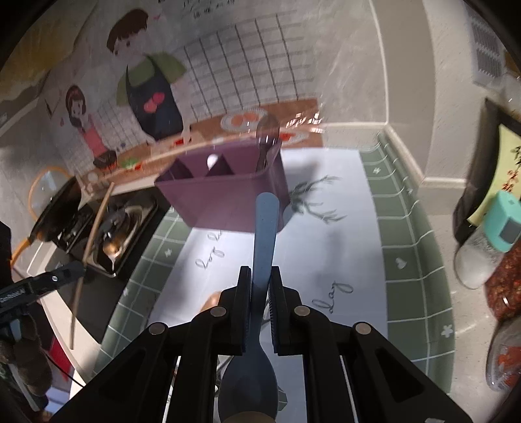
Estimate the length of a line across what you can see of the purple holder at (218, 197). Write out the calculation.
Actual span ≈ 13.2 cm
Edges: (215, 145), (227, 230)
Span in the image = √((227 − 215)² + (230 − 145)²) = 86 px
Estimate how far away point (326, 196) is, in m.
0.307
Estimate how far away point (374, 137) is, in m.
0.346
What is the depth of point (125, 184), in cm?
64.7
